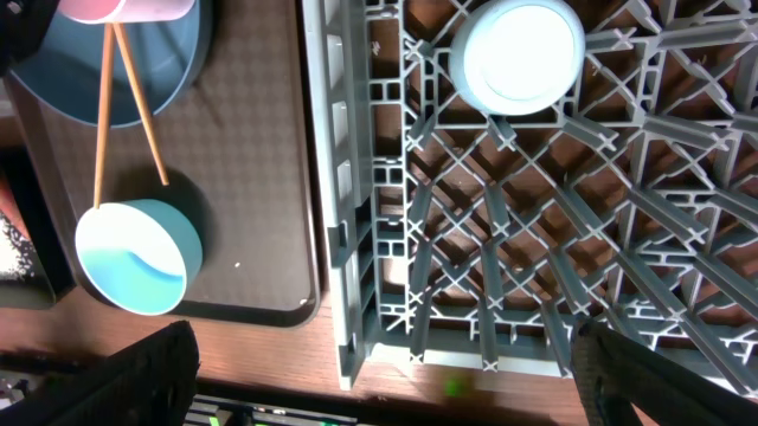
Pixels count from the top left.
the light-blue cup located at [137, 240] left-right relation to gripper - left
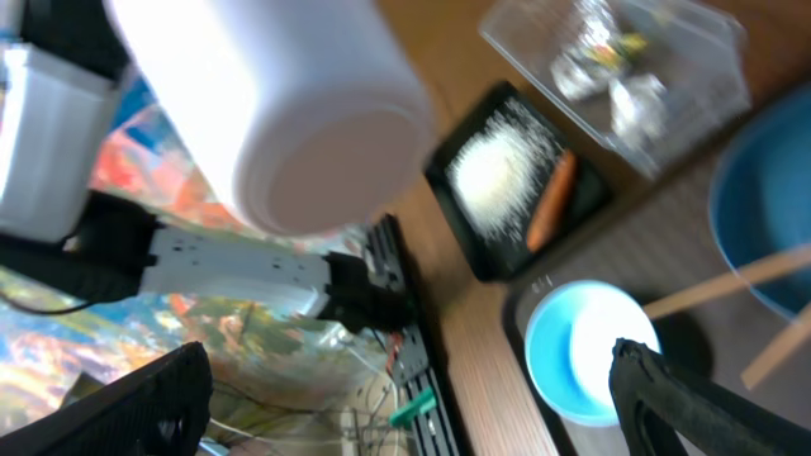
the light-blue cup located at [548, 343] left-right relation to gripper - right
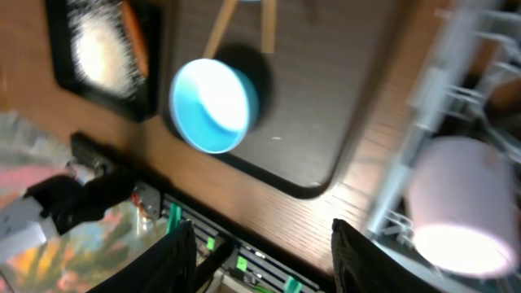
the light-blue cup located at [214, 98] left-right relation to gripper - left
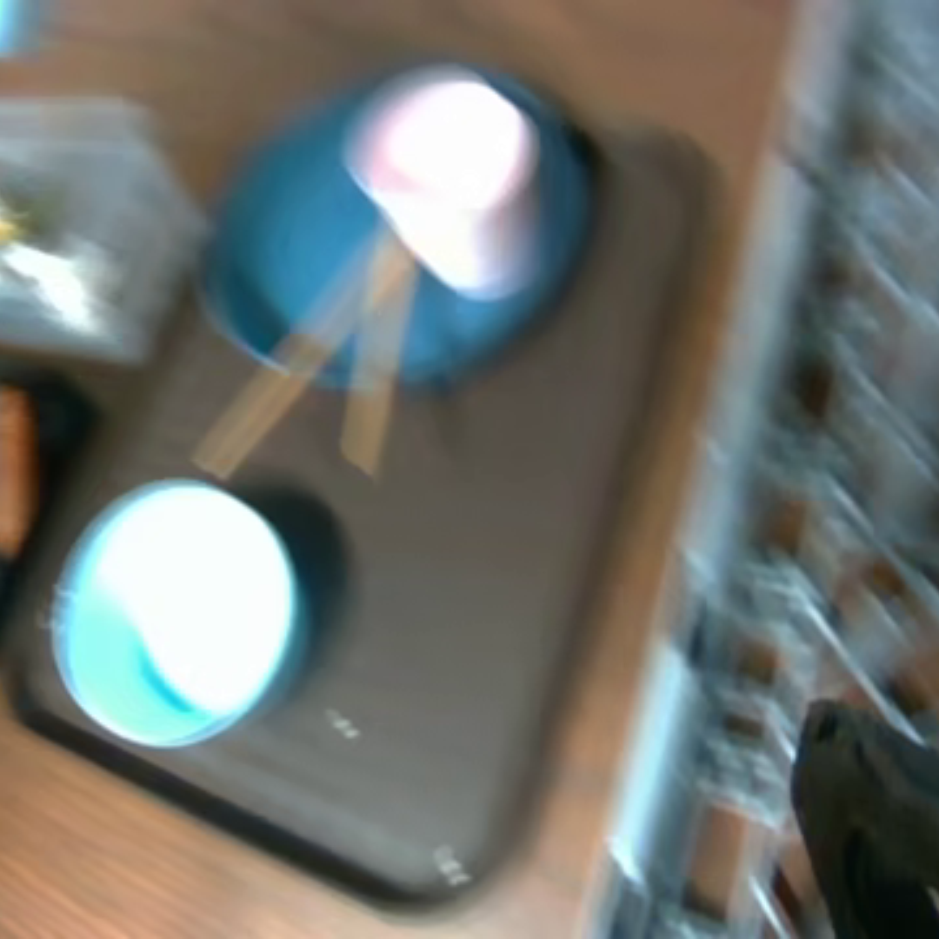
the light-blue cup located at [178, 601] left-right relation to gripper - left
